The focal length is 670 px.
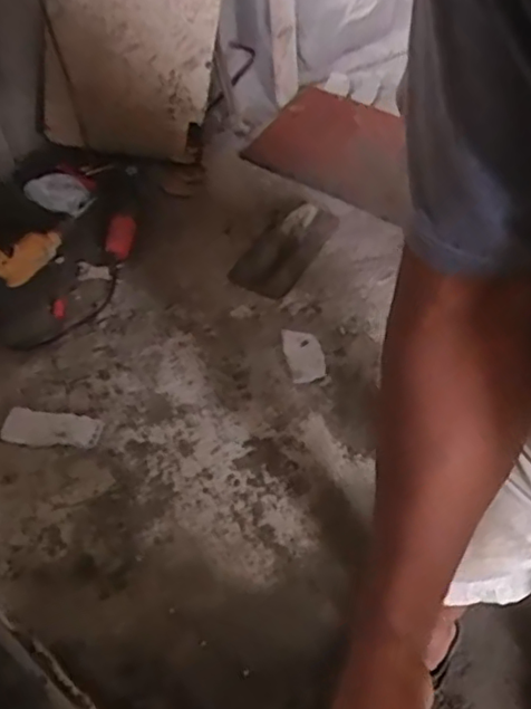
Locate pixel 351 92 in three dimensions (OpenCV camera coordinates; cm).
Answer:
(26.7, -81.0, 207.7)

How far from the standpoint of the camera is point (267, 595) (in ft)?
3.792

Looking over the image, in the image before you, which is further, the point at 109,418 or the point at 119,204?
the point at 119,204

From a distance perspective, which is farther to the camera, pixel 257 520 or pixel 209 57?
pixel 209 57

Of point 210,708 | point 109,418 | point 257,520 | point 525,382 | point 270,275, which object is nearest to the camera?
point 525,382

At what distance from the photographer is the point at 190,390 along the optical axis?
1423 mm

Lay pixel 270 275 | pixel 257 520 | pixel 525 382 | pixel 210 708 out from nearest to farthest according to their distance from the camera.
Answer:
pixel 525 382 → pixel 210 708 → pixel 257 520 → pixel 270 275

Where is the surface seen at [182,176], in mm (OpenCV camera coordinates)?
(-216, -461, 1737)

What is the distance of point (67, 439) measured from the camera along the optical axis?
51.76 inches

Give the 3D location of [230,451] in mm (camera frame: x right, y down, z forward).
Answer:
(-71, 195, 1332)

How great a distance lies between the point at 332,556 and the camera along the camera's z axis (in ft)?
3.878

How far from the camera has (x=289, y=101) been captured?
1.993 metres

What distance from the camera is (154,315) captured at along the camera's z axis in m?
1.523

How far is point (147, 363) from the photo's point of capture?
1449 mm

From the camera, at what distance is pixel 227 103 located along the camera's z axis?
1.940 metres

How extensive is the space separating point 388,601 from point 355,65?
6.693 feet

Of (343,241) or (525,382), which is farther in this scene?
(343,241)

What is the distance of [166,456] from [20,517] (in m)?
0.292

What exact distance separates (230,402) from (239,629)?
0.459 meters

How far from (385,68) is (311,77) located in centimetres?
25.8

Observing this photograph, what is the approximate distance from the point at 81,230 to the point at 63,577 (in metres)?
0.782

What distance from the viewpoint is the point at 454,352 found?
0.352 metres

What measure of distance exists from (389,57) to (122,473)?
1.616 meters
